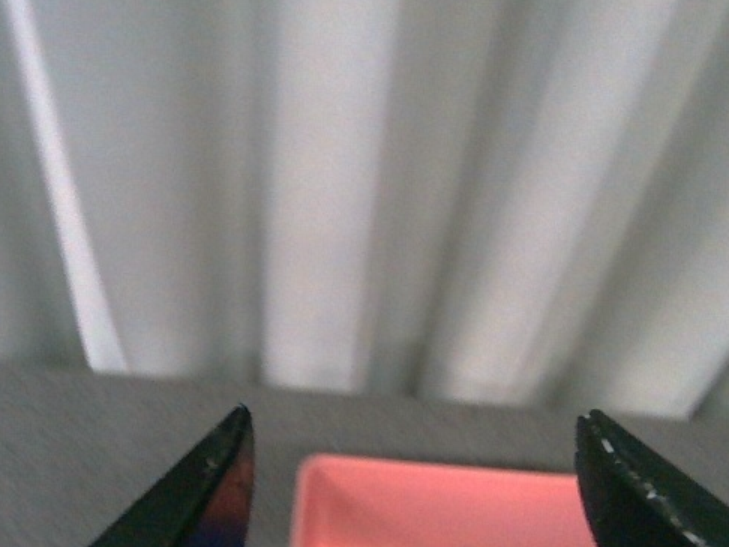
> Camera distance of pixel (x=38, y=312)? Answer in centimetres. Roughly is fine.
49 cm
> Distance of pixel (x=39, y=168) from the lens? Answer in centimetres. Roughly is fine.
39 cm
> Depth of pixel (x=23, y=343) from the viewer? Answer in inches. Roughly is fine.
19 in
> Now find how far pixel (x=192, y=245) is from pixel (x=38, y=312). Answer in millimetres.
154 mm
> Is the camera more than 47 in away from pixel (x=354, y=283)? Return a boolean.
False
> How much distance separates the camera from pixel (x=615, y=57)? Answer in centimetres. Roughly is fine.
35 cm
